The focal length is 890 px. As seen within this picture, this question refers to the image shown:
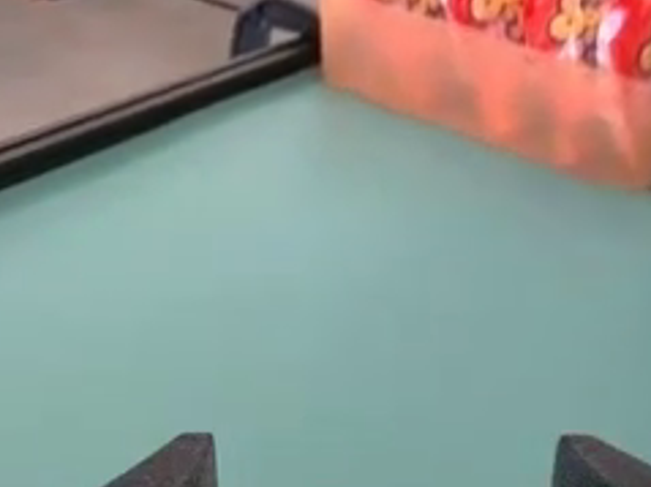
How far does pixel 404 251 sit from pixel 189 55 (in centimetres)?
270.6

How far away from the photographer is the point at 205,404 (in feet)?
1.068

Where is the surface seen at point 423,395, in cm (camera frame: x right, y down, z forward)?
(3.8, 6.0, 34.5)

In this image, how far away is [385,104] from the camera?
59.9cm

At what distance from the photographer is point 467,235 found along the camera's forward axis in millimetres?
462

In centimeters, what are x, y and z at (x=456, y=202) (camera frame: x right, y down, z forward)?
(7.2, -2.2, 49.1)

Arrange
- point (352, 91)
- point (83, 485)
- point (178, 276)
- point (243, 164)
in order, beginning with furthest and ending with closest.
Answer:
point (352, 91) > point (243, 164) > point (178, 276) > point (83, 485)

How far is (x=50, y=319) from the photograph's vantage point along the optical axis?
1.173ft

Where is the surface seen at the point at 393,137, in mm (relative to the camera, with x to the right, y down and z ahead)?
(42, -65, 557)

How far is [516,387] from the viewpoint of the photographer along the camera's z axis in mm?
356

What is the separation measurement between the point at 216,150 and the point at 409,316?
174 millimetres

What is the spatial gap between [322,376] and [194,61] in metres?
2.771

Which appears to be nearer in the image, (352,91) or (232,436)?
(232,436)

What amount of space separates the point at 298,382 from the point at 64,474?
0.097 metres

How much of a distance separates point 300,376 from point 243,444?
0.150 ft

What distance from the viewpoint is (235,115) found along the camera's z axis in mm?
551

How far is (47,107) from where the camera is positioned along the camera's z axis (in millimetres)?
2555

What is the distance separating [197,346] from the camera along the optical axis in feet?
1.161

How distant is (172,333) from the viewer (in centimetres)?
36.1

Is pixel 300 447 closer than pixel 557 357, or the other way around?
pixel 300 447

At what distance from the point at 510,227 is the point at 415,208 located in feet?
0.169

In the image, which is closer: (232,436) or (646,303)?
(232,436)

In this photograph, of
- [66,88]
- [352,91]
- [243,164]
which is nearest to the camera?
[243,164]
